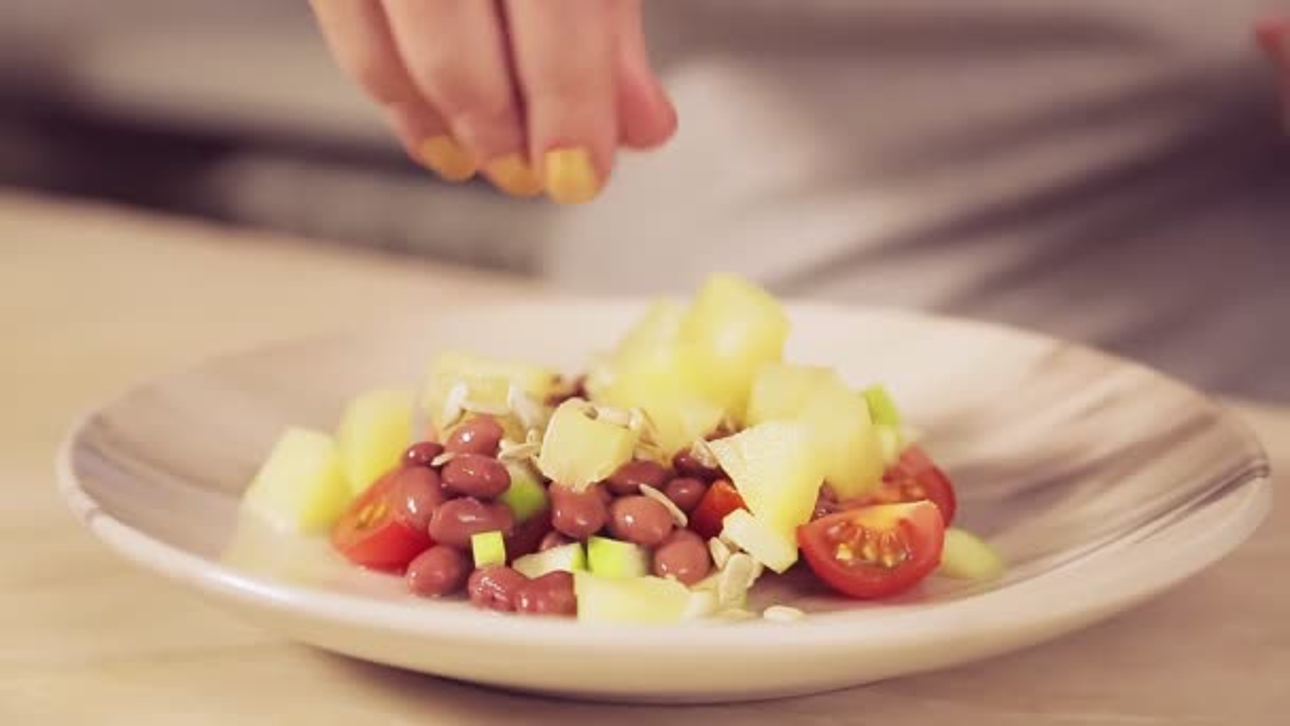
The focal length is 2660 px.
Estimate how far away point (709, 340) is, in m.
0.597
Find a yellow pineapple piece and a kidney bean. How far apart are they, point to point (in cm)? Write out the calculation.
Yellow pineapple piece: pixel (735, 336), depth ≈ 59.3 cm
Kidney bean: pixel (467, 521), depth ≈ 52.7 cm
Gap across the image ≈ 6.7 cm
Depth gap = 59.3 − 52.7 = 6.6 cm
Straight-line distance = √(gap across the image² + depth gap²) = √(6.7² + 6.6²) = 9.4 cm
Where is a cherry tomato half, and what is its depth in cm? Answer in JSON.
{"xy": [875, 548], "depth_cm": 51.6}
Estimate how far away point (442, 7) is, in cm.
60.1
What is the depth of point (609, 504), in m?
0.538
